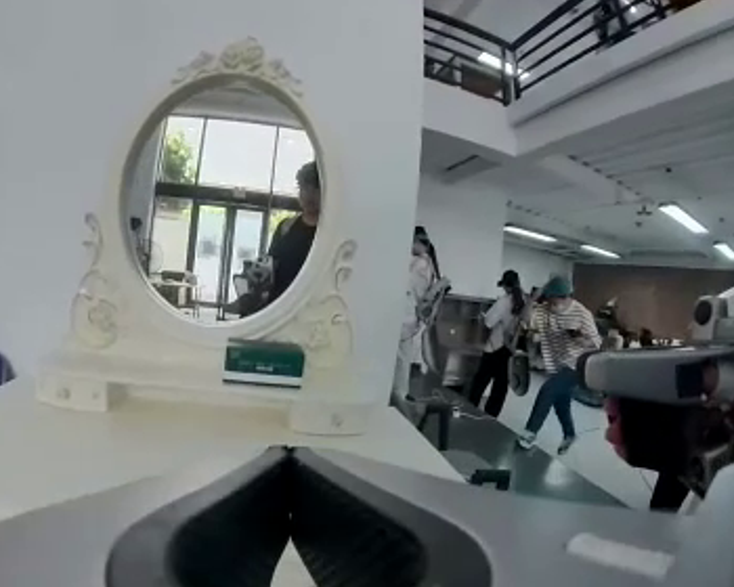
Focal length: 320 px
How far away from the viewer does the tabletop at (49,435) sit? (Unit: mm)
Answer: around 328 mm
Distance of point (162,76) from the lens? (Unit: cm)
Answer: around 53.4 cm
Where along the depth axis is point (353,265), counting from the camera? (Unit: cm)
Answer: around 73.5 cm
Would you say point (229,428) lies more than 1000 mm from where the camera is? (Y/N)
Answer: N
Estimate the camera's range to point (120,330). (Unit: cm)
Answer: around 54.1 cm
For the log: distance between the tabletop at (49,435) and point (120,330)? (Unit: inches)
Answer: around 10.6 in
